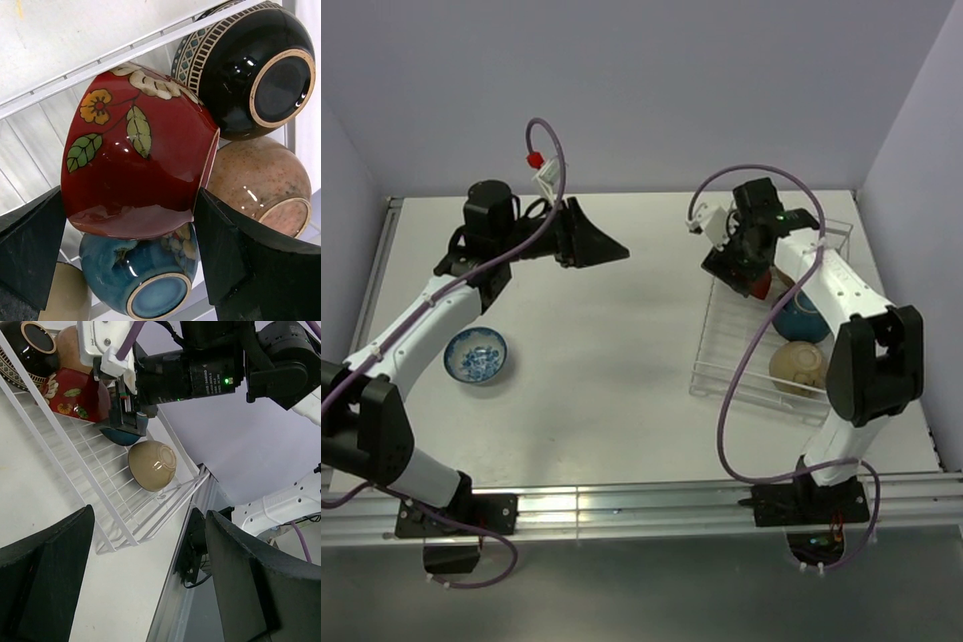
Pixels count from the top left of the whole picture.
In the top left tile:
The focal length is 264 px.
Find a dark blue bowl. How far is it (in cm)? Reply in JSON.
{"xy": [140, 278], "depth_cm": 21.4}
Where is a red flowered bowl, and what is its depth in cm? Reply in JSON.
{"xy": [136, 160], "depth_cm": 12.3}
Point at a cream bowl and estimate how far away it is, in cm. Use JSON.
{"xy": [63, 297], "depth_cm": 24.1}
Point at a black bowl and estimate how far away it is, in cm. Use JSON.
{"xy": [254, 66], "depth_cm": 16.4}
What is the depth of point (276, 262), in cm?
5.8
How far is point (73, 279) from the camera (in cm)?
25.8
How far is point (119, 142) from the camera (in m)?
0.123
